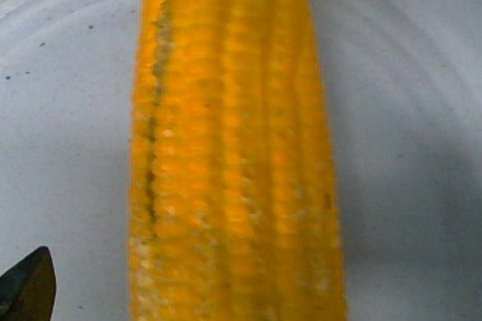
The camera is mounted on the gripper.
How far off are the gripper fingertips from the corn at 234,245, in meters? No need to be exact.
~0.02 meters
